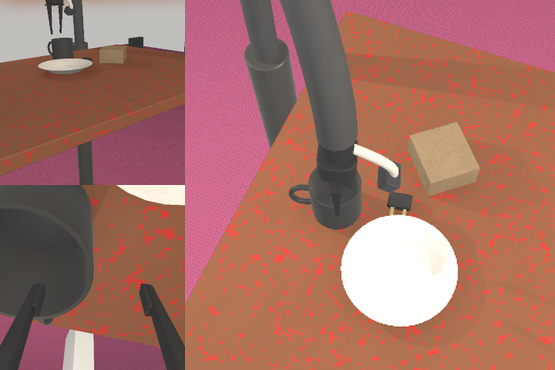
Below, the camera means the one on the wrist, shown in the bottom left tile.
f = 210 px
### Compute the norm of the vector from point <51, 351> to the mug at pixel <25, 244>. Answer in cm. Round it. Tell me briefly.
Approximately 192 cm.

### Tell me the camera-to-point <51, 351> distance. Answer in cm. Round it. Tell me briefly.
Somewhere near 197 cm.

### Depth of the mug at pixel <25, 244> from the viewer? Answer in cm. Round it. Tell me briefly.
The depth is 21 cm.

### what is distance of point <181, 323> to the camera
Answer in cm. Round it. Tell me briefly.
30 cm.

